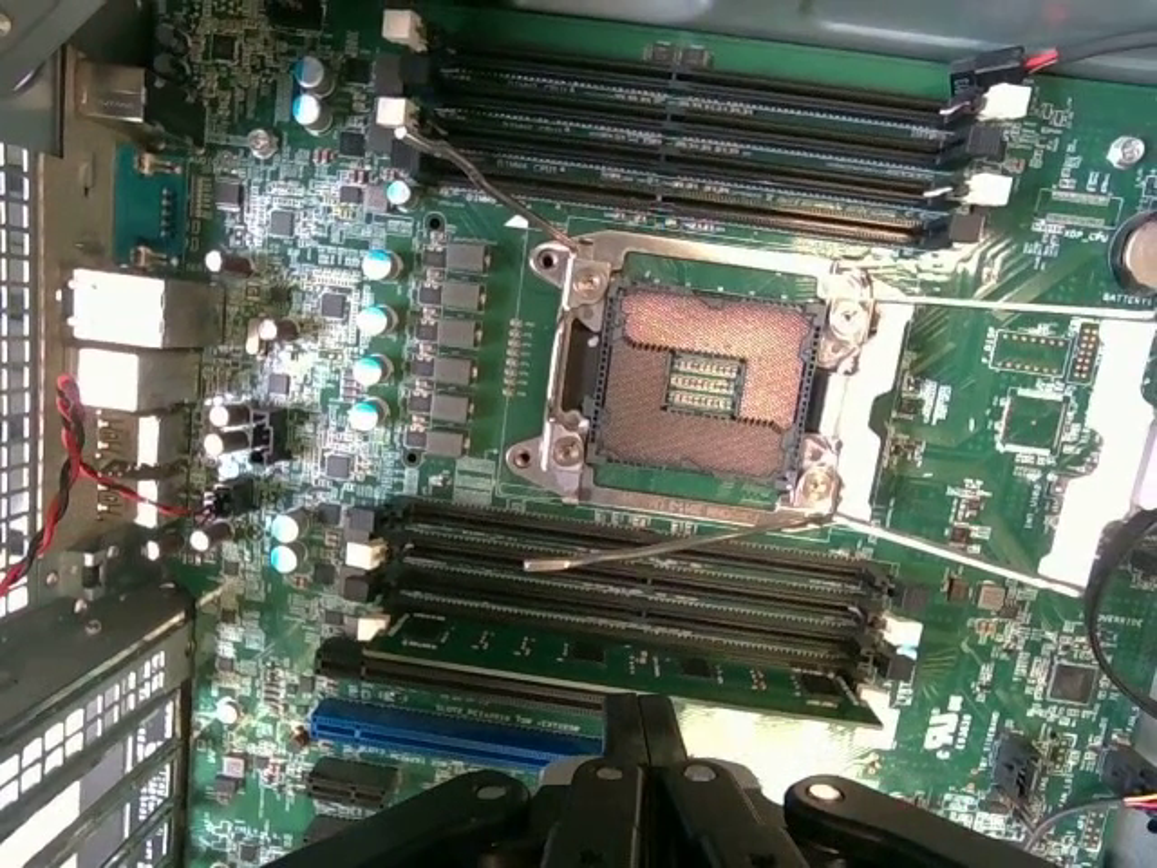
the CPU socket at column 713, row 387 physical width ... 8.7 centimeters
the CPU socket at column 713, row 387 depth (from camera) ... 19.9 centimeters
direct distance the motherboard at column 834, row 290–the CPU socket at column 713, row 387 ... 4.2 centimeters
